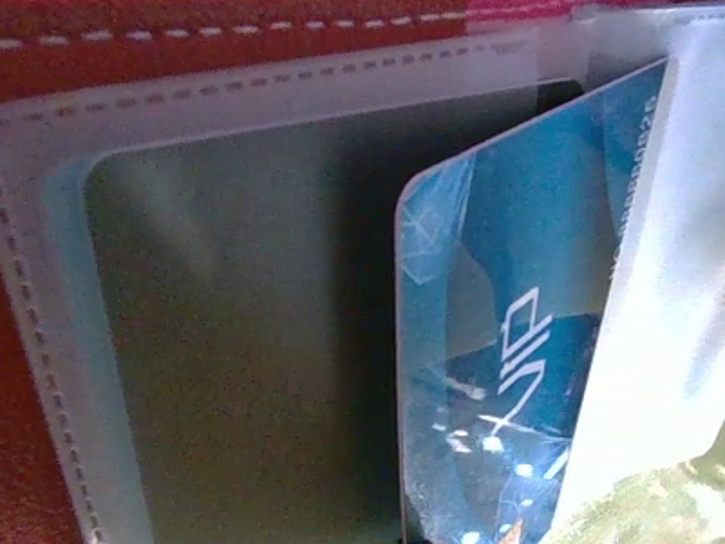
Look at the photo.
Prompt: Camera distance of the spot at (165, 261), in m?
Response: Depth: 0.068 m.

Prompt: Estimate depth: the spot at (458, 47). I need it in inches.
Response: Its depth is about 3.0 in.

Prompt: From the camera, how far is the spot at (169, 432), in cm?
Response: Close to 7.7 cm.

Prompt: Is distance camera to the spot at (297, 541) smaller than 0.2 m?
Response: Yep.

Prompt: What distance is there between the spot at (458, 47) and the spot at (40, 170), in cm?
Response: My estimate is 4.3 cm.

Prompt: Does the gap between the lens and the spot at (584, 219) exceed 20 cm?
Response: Nope.

